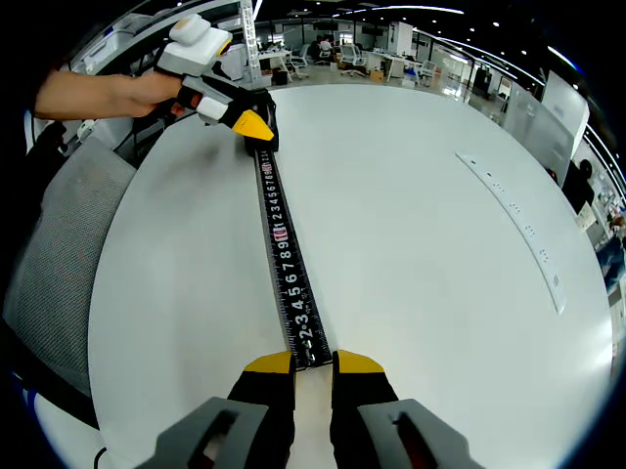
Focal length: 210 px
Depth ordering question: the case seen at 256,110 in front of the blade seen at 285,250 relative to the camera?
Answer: no
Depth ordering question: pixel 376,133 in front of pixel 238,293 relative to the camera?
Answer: no
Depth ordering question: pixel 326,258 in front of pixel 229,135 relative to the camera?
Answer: yes
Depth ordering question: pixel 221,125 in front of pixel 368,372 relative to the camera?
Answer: no
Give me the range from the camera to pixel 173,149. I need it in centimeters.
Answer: roughly 29.5 centimeters
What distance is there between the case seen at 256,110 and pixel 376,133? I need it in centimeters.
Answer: roughly 18.1 centimeters
